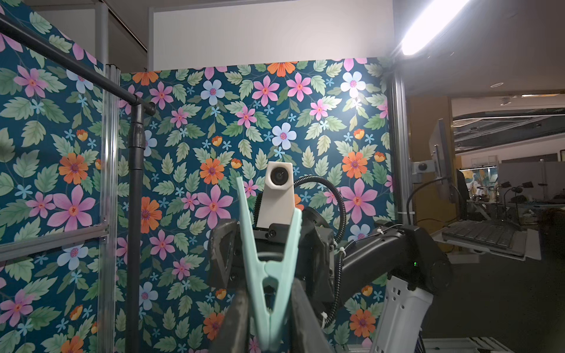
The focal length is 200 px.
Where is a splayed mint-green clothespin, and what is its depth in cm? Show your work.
Position in the image: (269, 272)
Endpoints: (244, 264), (296, 261)
Span in the image = sqrt((296 - 244)^2 + (264 - 261)^2) = 52 px
Physical span: about 2.3 cm
Distance = focal length * physical span / span in the image = 200 * 2.3 / 52 = 8.8 cm
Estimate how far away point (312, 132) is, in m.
0.700
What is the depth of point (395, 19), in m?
0.739
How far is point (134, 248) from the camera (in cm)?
40.4
